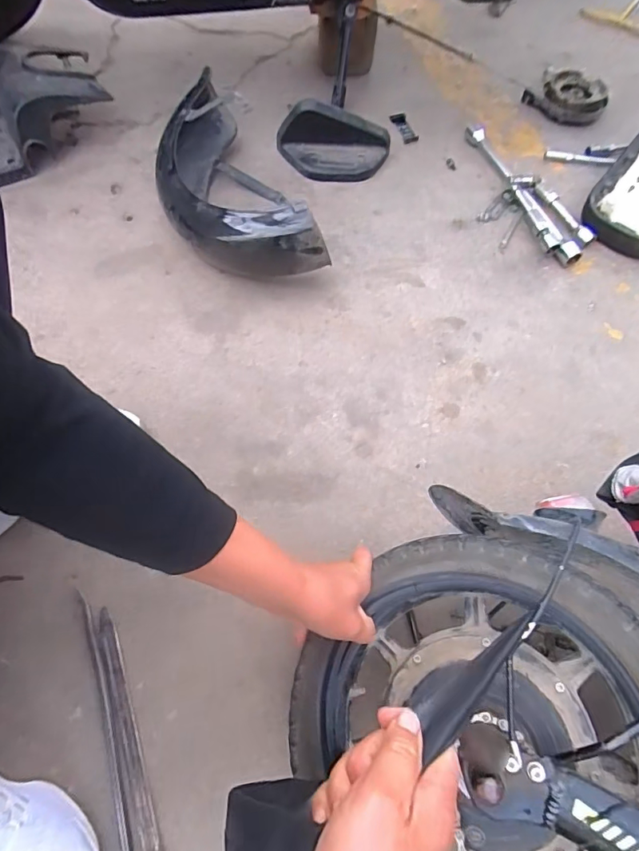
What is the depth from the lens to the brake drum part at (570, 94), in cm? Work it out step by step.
Edge pixels: (521, 97), (609, 97)
True span across the line of sight ≈ 17.3 cm
Span in pixels = 609 - 521 = 88 px
Focal length ≈ 450 px
Distance = focal length · true span / span in pixels = 450 · 17.3 / 88 = 88.5 cm
